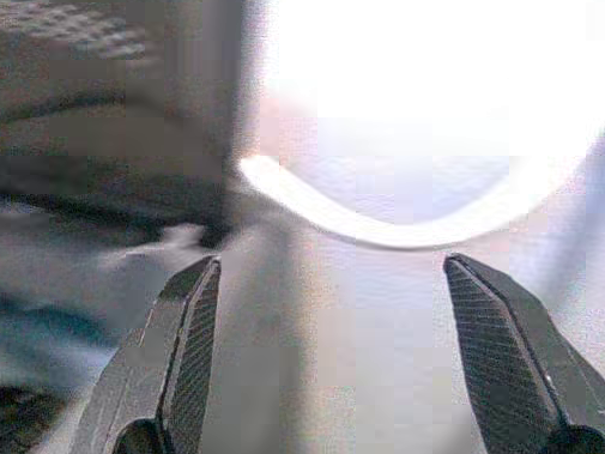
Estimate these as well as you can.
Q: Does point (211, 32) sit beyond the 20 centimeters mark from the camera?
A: yes
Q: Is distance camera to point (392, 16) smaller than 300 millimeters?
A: no
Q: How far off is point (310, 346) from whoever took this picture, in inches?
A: The camera is 22.2 inches from point (310, 346).
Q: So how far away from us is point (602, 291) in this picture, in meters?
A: 0.452 meters from the camera.
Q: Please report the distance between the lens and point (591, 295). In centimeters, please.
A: About 45.5 centimeters from the camera.
